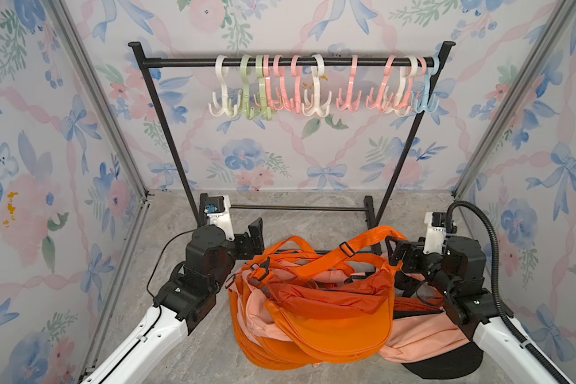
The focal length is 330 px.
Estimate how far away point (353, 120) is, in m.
1.054
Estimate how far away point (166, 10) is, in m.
0.818
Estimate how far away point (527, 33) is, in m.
0.847
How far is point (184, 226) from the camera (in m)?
1.137
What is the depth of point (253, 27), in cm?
84.3
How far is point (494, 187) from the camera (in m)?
1.087
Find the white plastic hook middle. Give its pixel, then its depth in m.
(317, 64), 0.666 m
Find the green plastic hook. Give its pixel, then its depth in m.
(246, 62), 0.665 m
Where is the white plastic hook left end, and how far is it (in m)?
(228, 106), 0.735 m
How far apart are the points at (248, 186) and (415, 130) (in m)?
0.645
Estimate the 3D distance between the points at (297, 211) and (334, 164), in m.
0.210
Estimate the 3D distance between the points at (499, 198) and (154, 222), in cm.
114.2
